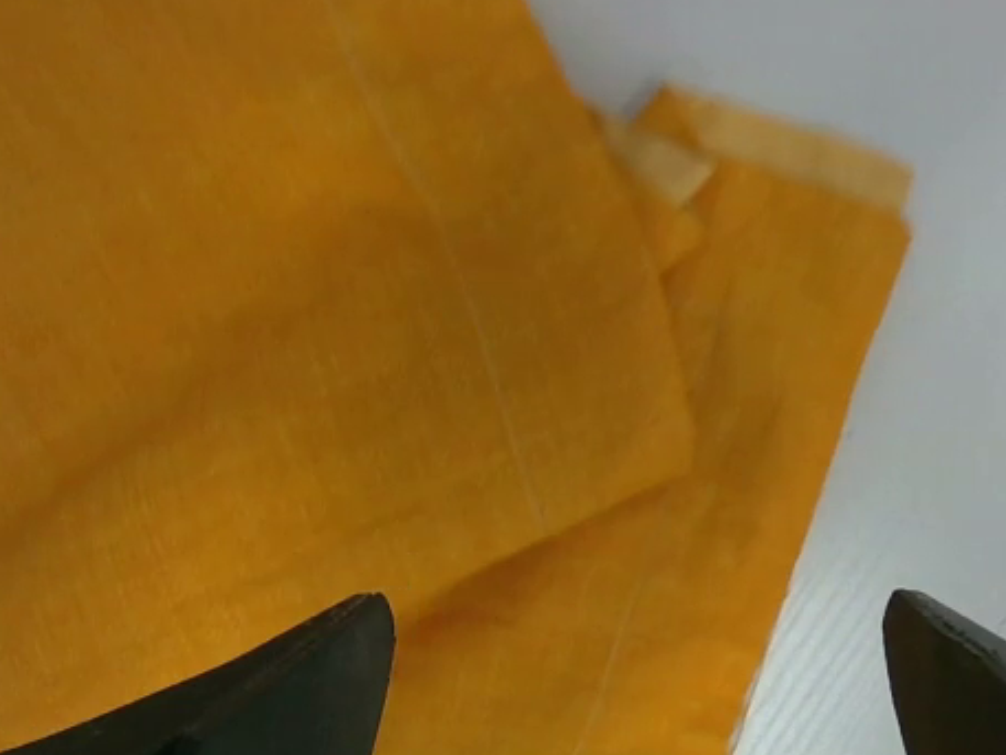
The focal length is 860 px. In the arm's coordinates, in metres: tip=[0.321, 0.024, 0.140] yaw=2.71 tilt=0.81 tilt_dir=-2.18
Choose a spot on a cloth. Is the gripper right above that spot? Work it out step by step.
Cloth: pixel (307, 313)
Spot straight below the gripper: (571, 539)
Error right in the image ≈ -0.073 m
Error up in the image ≈ 0.065 m
Image right, in the arm's axes = (cos(yaw), sin(yaw)) = (cos(2.71), sin(2.71)) = (-0.908, 0.418)
Image up, in the arm's axes = (-sin(yaw), cos(yaw)) = (-0.418, -0.908)
Move = error right * image right + error up * image up = -0.073 * (-0.908, 0.418) + 0.065 * (-0.418, -0.908) = (0.039, -0.090) m
New position = tip + move = (0.321, 0.024) + (0.039, -0.090) = (0.360, -0.066) m
Length of the move = sqrt(0.039^2 + (-0.090)^2) = 0.098 m
Lined up (within 0.02 m)? 0.098 >= 0.02, so no
